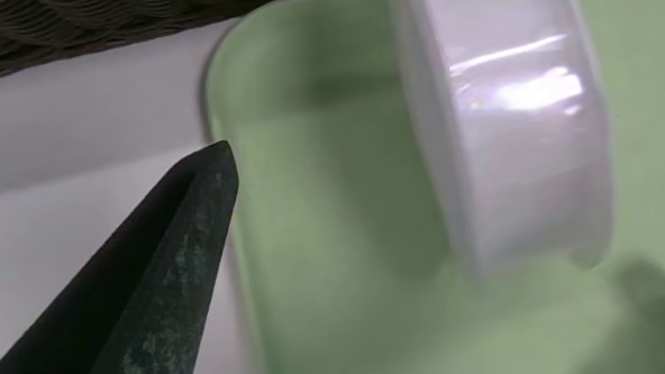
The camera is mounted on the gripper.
How far off is pixel (237, 290) from the white plastic roll @ (506, 84)? Tell me briefly.
roughly 5.4 inches
Camera distance of pixel (237, 290)? Tell me briefly.
About 10.2 inches from the camera.
Find the real distance, not the image one, between pixel (182, 91) and pixel (222, 12). Answer in a sentence.
That's roughly 1.3 inches.
What's the distance from my viewpoint to the white plastic roll @ (506, 84)? Tell me briefly.
6.2 inches from the camera.
How much distance lies between pixel (260, 258) and pixel (321, 33), point to point? Tell me briefly.
~3.5 inches
What depth does the camera see pixel (538, 48) at? Tell me briefly.
6.2 inches.
Distance from camera to pixel (182, 91): does it exceed 30 inches? Yes or no?
No
How far do you reckon pixel (538, 48) is from pixel (64, 239)? Tell me briefly.
Roughly 7.5 inches.
